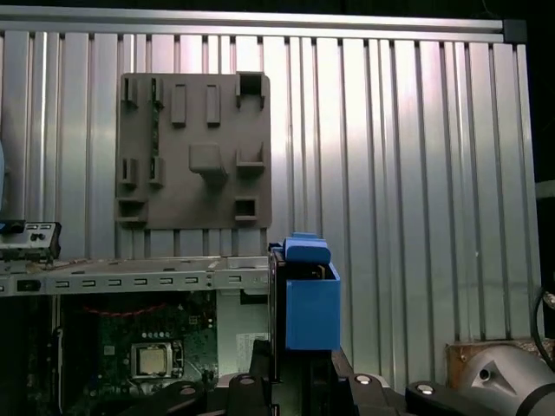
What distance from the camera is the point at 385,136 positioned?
0.503 m

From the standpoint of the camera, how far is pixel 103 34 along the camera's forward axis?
18.79 inches

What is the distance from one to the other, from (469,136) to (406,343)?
0.322 meters

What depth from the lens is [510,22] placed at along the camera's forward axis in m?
0.527

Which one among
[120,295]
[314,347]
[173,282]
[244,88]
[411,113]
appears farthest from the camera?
[411,113]

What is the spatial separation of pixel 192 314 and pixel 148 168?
0.662 feet

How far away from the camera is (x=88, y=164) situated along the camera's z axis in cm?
46.6

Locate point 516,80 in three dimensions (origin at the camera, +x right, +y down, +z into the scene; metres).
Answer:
(0.370, -0.205, 0.526)

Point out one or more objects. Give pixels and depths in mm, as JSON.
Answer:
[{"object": "grey fixture plate", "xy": [192, 150], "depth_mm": 334}]

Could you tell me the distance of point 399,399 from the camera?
105 mm

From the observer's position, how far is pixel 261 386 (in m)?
0.106

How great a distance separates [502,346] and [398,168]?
11.47 inches

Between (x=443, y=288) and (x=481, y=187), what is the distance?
16.1cm

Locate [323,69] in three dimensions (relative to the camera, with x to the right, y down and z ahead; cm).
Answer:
(6.8, -21.0, 50.3)

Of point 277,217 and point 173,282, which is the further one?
point 277,217

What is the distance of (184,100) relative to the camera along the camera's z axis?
18.38 inches

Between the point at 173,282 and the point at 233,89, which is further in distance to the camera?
the point at 233,89

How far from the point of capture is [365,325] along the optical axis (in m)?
0.485
